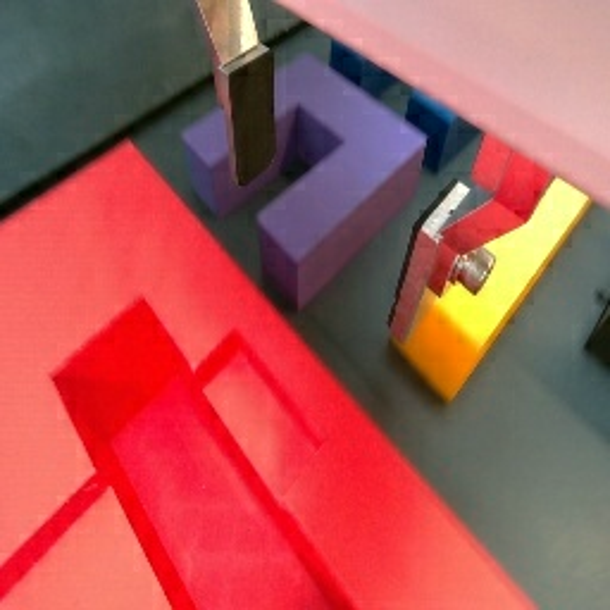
What distance is the point at <539, 532> from the camera at? Roughly is fine. 146 millimetres
Is the point at <549, 391> more distant from the camera than 130 millimetres? Yes
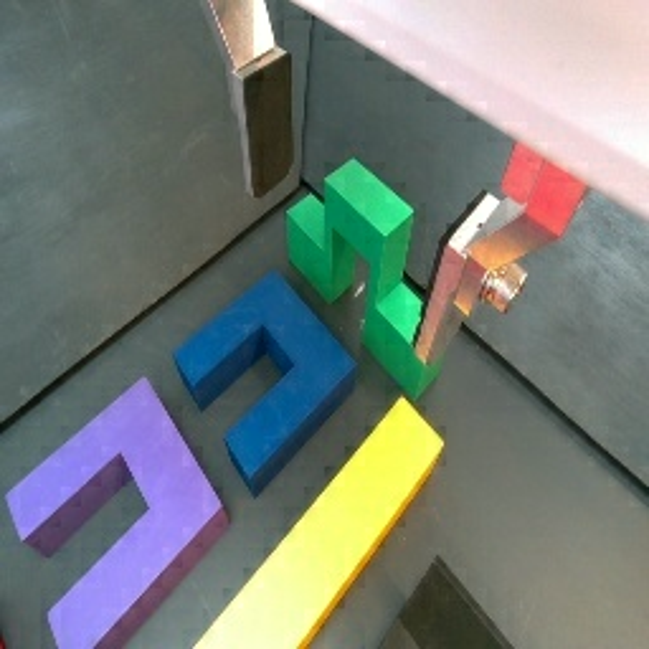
What distance is the point at <300, 264> from the camera at? Roughly is fine. 374 millimetres
Is the point at <39, 36> more distant from the camera than 500 millimetres? No
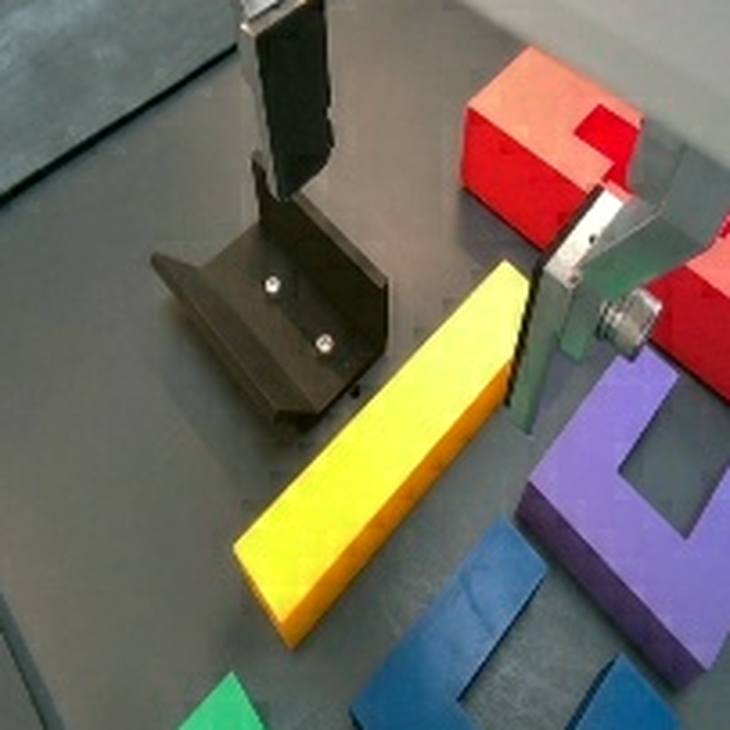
What distance is the point at <253, 595> from the camera at? Roughly is fine. 287 millimetres
Is the point at <228, 724> more distant from the camera than 100 millimetres? Yes
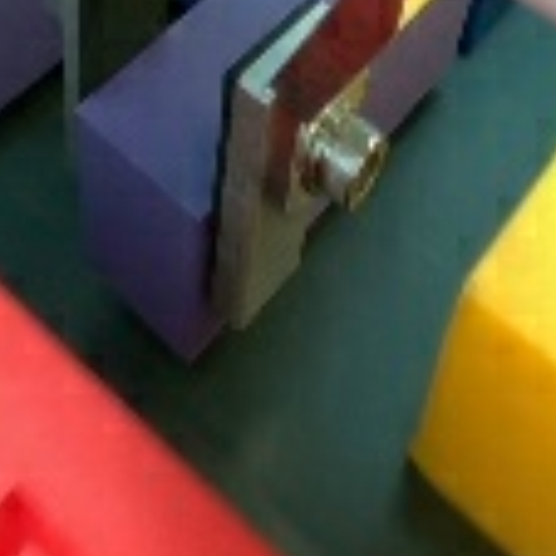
What distance is the point at <327, 56> from the camera at? Roughly is fine. 121 millimetres
Is the point at <312, 189> more distant from the camera than 80 millimetres? Yes
